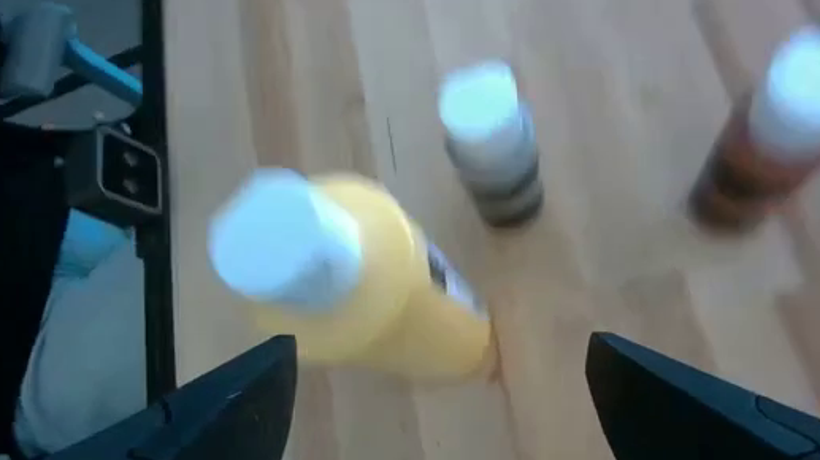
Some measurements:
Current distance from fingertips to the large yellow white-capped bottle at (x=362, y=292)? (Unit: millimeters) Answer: 28 millimeters
